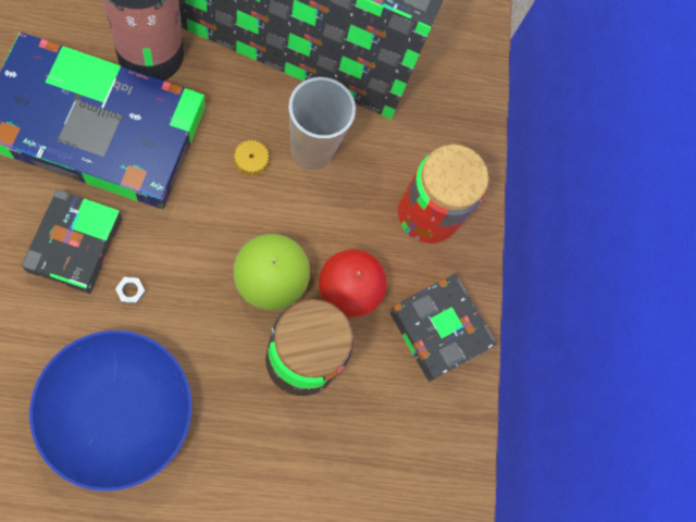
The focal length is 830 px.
Query: Is the bowl at (x=110, y=410) out past 100 centimetres from the camera?
Result: No.
Query: hey which is further back, the spot at (x=97, y=158) or the jar at (x=308, y=347)
Result: The spot at (x=97, y=158).
Query: In the actual world, the gear at (x=251, y=158) is how far from the box at (x=89, y=120)? Round it. Spell it out.
Result: Eighteen centimetres.
